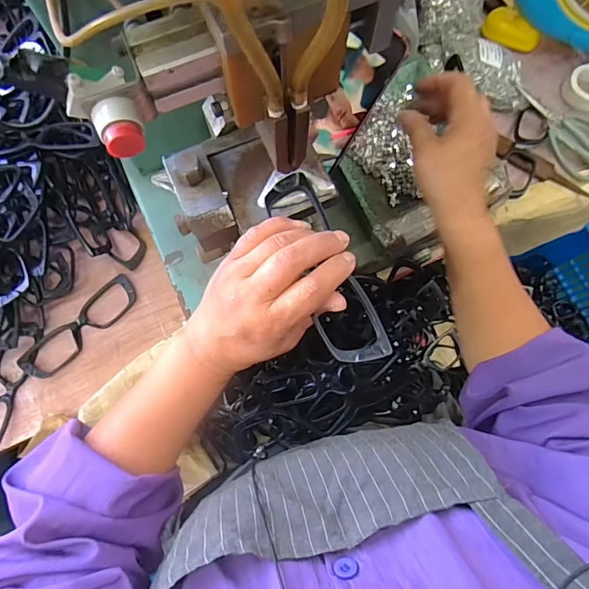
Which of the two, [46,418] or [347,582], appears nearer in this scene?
[347,582]

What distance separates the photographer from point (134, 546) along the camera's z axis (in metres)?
0.29

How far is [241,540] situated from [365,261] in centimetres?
29.8

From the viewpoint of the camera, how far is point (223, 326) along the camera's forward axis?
28.5cm

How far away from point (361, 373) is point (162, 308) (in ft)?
0.76

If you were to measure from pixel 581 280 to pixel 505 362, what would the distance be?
0.76 metres

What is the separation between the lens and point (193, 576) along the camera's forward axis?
22.1 cm

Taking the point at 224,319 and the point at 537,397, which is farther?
the point at 537,397

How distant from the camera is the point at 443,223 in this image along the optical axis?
1.182ft

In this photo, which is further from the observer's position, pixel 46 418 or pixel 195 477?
pixel 195 477

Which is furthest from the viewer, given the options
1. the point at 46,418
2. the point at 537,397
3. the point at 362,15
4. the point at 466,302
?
the point at 46,418

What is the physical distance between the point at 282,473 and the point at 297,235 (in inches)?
6.60

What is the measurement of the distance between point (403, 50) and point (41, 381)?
0.49 m

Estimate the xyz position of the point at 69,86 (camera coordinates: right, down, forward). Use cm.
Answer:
(-10.3, -9.5, 19.1)

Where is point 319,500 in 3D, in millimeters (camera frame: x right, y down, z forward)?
(15, 130, 268)

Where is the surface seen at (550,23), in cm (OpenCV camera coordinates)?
(31.1, -33.1, 52.5)

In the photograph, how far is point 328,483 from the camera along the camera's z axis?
27.8cm

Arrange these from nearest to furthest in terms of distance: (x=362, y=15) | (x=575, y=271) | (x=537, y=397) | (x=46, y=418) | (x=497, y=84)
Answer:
(x=362, y=15) < (x=537, y=397) < (x=46, y=418) < (x=497, y=84) < (x=575, y=271)

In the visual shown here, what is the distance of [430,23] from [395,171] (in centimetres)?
23.2

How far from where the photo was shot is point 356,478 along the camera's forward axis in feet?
0.88

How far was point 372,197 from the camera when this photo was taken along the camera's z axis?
438 mm

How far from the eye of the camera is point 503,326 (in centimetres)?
35.9

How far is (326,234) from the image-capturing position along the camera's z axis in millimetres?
273
